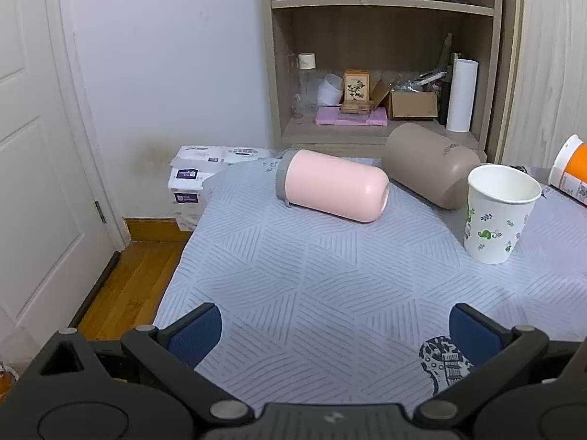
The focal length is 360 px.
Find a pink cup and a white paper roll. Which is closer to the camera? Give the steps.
Pink cup: pixel (317, 181), depth ≈ 37.5 cm
White paper roll: pixel (464, 82), depth ≈ 74.8 cm
Comparison: 37.5 < 74.8
Closer: pink cup
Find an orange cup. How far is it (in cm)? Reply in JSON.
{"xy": [581, 172], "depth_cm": 39.0}
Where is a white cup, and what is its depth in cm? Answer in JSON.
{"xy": [498, 214], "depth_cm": 29.4}
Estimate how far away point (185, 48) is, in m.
1.006
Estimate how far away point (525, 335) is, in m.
0.086
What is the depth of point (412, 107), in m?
0.845
